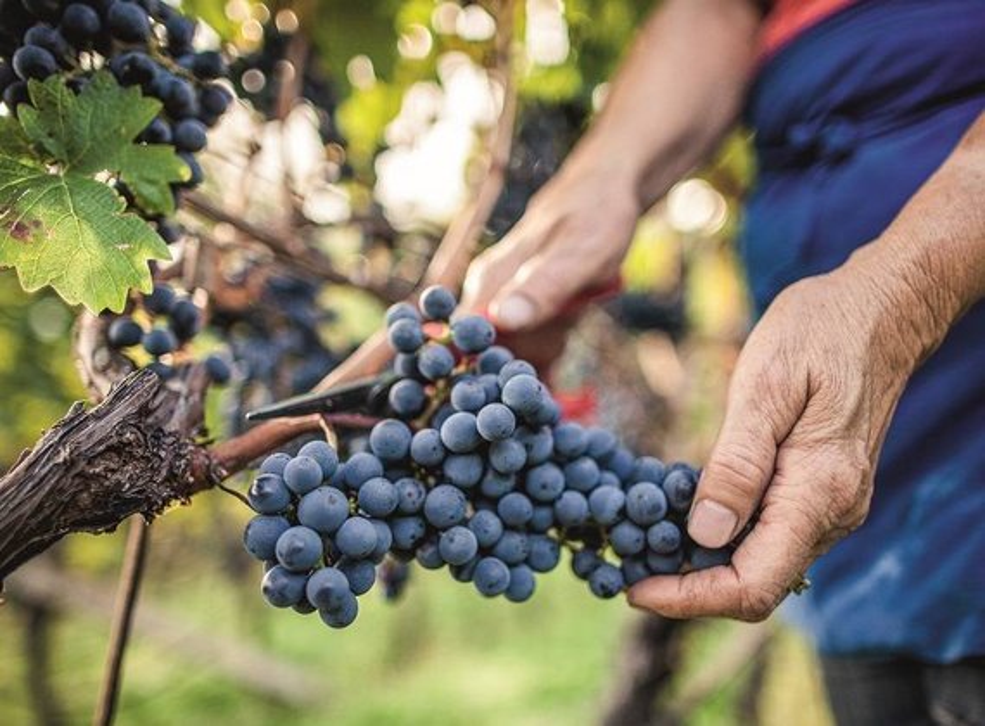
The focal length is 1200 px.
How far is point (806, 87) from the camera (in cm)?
51.3
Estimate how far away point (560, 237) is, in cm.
51.7
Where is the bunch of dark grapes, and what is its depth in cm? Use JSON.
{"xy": [465, 484], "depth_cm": 39.6}
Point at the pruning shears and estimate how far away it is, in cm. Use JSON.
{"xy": [332, 400], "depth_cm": 42.1}
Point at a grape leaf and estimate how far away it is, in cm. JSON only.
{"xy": [104, 137], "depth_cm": 39.3}
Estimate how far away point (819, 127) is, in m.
0.512
